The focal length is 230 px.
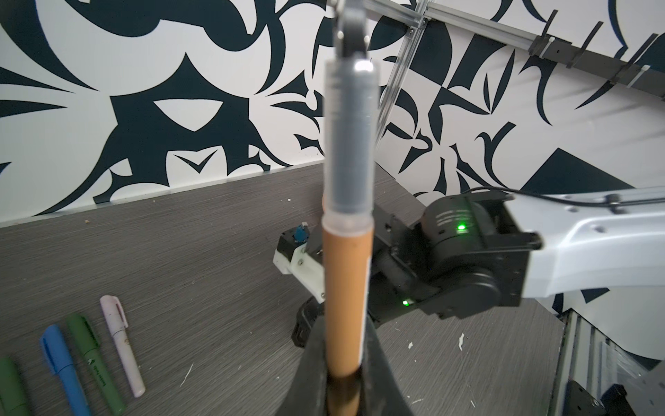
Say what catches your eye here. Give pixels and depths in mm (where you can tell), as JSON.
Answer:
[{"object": "blue pen", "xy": [65, 367], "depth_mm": 263}, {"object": "orange-brown pen", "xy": [345, 281]}, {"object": "green pen", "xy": [95, 360], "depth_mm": 274}, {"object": "pink pen", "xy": [120, 342], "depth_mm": 290}]

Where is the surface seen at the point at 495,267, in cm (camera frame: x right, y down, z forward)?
(10.8, 4.6, 16.3)

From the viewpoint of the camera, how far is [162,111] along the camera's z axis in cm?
43.4

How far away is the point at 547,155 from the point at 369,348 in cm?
69.5

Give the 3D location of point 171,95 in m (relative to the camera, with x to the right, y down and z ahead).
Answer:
(-0.315, -0.178, 0.429)

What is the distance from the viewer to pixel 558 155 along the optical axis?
54.1cm

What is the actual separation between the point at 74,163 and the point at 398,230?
0.55 m

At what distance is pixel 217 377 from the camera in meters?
0.30

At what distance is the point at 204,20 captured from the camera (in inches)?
15.67

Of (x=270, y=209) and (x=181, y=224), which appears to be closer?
(x=181, y=224)

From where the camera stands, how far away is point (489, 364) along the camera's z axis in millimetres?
421

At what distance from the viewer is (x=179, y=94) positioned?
0.44m

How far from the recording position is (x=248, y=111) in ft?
1.77

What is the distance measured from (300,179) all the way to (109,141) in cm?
38.9

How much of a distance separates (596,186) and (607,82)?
0.20 meters

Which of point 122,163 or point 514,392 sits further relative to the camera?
point 122,163

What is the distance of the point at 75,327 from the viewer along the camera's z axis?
0.949 ft

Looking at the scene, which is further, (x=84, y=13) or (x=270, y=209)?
(x=270, y=209)
